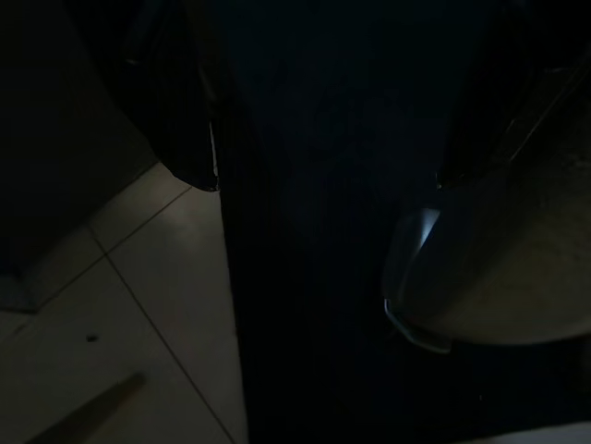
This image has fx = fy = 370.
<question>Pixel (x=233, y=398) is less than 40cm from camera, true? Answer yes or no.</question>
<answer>No</answer>
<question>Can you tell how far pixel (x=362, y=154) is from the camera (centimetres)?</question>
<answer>72.1cm</answer>
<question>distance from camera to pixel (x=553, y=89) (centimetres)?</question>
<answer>6.6cm</answer>
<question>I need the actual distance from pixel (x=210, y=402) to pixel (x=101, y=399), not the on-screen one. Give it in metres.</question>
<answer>0.166m</answer>
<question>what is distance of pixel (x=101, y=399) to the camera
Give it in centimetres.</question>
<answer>52.8cm</answer>
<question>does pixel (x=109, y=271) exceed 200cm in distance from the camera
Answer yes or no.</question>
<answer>No</answer>
